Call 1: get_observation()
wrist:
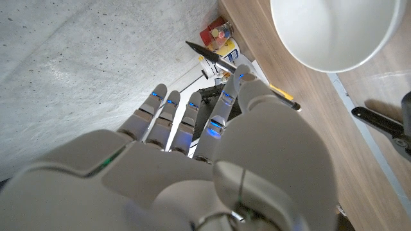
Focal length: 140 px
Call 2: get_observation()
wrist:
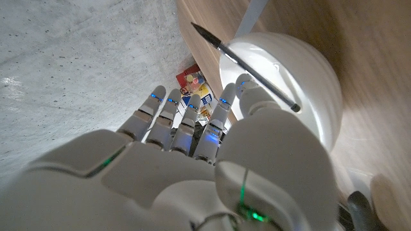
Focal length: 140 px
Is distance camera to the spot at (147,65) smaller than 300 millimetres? no
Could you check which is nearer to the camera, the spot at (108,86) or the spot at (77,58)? spot at (77,58)
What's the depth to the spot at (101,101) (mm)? 651
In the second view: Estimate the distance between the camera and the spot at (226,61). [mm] 162
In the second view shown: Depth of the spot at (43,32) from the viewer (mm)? 287
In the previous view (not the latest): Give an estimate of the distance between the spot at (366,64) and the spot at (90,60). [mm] 693
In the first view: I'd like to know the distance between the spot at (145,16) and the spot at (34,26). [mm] 280
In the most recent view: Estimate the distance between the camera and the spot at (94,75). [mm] 478
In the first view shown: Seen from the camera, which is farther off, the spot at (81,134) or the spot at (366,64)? spot at (81,134)
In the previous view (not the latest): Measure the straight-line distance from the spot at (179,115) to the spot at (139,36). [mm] 1855
